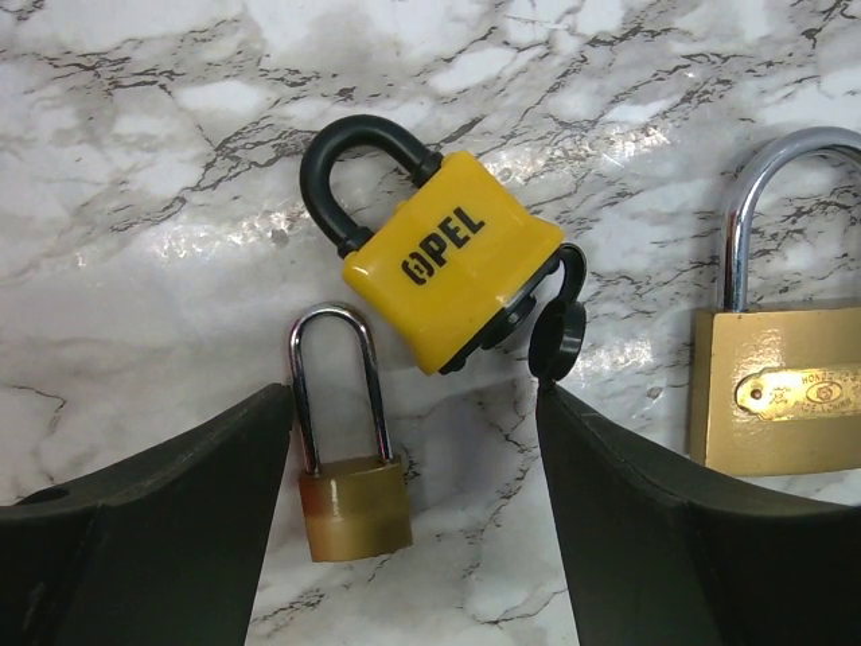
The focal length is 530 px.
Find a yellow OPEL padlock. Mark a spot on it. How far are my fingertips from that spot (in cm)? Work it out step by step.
Where the fingertips would meet: pixel (411, 396), depth ≈ 14.9 cm
Yellow OPEL padlock: pixel (452, 268), depth ≈ 12.4 cm
Ahead = object depth − fingertip depth = 12.4 − 14.9 = -2.5 cm
Right of the fingertips ≈ 1.1 cm
Down from the fingertips ≈ -3.3 cm
Total distance = √(ahead² + right² + down²) = √((-2.5)² + 1.1² + (-3.3)²) = 4.3 cm
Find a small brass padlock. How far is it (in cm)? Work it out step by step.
Location: (354, 498)
Edge pixels: (322, 306), (364, 557)
Size in pixels = √((364 − 322)² + (557 − 306)²) = 254 px
Actual size ≈ 7.2 cm
Depth = focal length × actual size / size in pixels = 530 × 7.2 / 254 = 15.0 cm
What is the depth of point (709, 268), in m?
0.16
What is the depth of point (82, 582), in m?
0.06
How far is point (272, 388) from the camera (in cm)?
14.1
